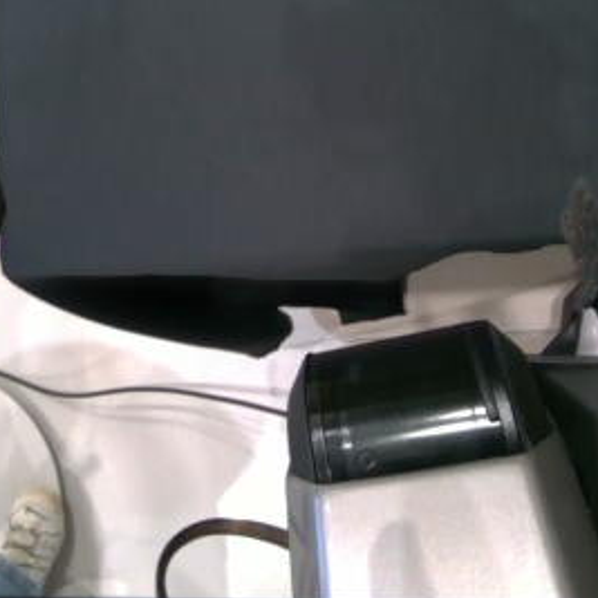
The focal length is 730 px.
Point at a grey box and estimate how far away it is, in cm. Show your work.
Location: (426, 484)
Edges: (290, 460), (572, 463)
Size in pixels = sqrt((572 - 290)^2 + (463 - 460)^2) = 282 px
True size ≈ 9.1 cm
Distance from the camera = focal length * true size / size in pixels = 730 * 9.1 / 282 = 23.6 cm
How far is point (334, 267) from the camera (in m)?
0.385
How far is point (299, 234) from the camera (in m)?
0.385
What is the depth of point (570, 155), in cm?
34.0
